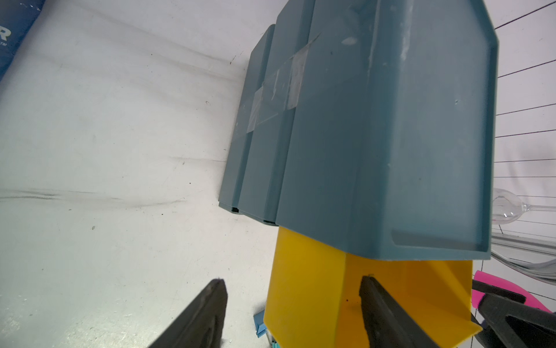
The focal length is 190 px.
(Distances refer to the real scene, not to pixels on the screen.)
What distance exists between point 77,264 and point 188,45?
0.249 m

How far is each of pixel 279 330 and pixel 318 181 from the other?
0.274 ft

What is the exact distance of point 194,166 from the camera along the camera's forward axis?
0.802 feet

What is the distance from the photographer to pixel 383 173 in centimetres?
8.5

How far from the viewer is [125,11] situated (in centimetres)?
20.9

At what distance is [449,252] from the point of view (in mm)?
124

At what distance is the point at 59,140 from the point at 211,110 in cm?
14.4

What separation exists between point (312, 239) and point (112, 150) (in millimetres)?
224

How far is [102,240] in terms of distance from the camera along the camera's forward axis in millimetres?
196

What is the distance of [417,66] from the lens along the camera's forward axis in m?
0.102

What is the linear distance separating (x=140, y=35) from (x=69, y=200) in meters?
0.176

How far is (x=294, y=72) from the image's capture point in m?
0.150

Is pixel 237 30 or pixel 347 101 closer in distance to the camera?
pixel 347 101

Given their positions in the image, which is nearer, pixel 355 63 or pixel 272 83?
pixel 355 63

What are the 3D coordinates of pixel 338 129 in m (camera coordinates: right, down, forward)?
(0.027, -0.022, 0.103)

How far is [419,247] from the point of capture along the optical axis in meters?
0.101

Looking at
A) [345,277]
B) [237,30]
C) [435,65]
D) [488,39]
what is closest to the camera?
[345,277]

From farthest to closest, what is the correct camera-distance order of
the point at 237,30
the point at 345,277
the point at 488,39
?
the point at 237,30
the point at 488,39
the point at 345,277

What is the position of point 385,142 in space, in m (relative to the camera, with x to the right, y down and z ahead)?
(0.043, -0.013, 0.087)

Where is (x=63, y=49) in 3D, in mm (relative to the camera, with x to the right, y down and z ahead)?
(-210, -110, 183)

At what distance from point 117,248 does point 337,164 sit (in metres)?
0.240

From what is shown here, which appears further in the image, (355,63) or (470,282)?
(470,282)

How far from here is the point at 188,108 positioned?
242 millimetres
